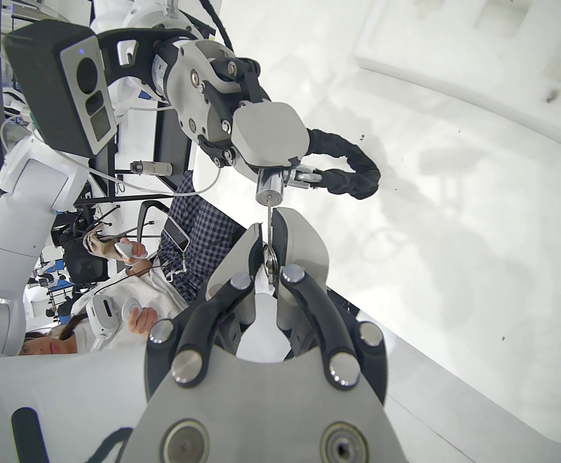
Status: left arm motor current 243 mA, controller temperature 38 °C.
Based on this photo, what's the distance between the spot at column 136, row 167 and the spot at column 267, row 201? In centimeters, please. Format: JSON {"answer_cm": 116.4}
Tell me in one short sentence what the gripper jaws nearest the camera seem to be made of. They seem to be made of grey metal or hard plastic with black parts.
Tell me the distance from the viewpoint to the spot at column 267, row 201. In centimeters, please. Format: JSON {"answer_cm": 14.2}
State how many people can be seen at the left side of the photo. One person
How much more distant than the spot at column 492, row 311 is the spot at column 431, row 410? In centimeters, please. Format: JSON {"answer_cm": 61.6}
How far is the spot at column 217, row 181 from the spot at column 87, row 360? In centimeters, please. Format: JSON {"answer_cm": 47.5}
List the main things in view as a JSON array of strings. ["robot gripper", "second robot arm", "wrist camera", "white table", "seated person", "phone", "black looped sleeve", "small metal object"]
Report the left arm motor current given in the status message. 243 mA
